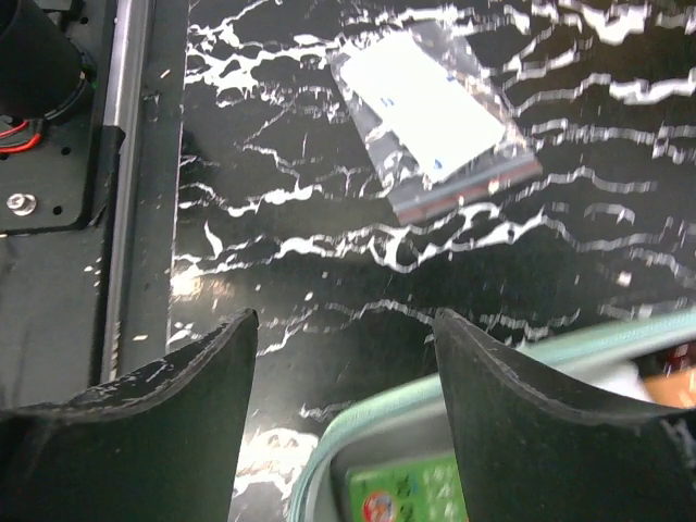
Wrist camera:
**Pixel x=645, y=177 and pixel x=614, y=371: which one is nearer to the camera? Answer in a sentence.**
The closer one is pixel x=614, y=371.

**Which one's further back, pixel x=188, y=446 or pixel x=226, y=502? Answer in a sentence.**
I'd go with pixel x=226, y=502.

**From the camera, how far is pixel x=423, y=107? In inches, please. Answer in a sentence.**
Its depth is about 10.6 inches.

**How far is pixel x=226, y=502 located from pixel x=423, y=107? In inches, please. Answer in a sentence.**
My estimate is 9.4 inches.

**What is the distance between the camera and pixel x=62, y=151? In inches, please. Tell me briefly.**
About 10.5 inches.

**What's the camera depth reading for pixel x=219, y=79? In inches, please. Answer in a sentence.**
I'd say 11.1 inches.

**Please determine how far apart pixel x=614, y=371 and pixel x=219, y=79 are. In inches, please. Tell me briefly.**
~11.1 inches

**Taking depth into account, what's the distance between pixel x=645, y=177 and pixel x=62, y=151? In inches, please. Tell me briefly.**
Straight line: 14.1 inches.

